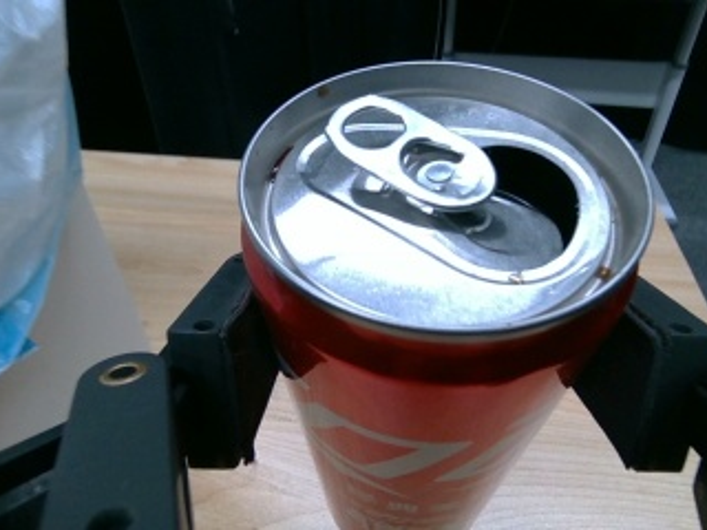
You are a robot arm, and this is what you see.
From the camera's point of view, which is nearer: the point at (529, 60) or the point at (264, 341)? point at (264, 341)
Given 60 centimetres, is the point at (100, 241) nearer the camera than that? yes
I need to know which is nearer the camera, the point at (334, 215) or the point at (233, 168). point at (334, 215)
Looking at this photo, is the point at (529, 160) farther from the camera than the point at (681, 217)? no
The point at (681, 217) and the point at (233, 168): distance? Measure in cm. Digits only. 151.9
